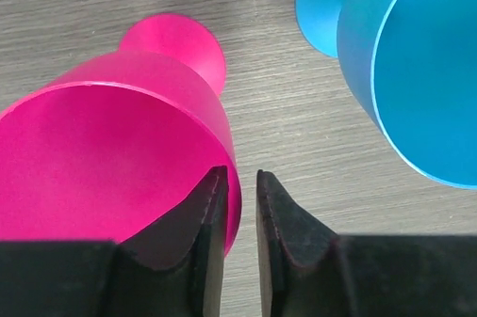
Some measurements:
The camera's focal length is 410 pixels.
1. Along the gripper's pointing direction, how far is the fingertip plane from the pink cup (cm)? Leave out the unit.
2.8
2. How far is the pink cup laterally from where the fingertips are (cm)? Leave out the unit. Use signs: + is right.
-6.2
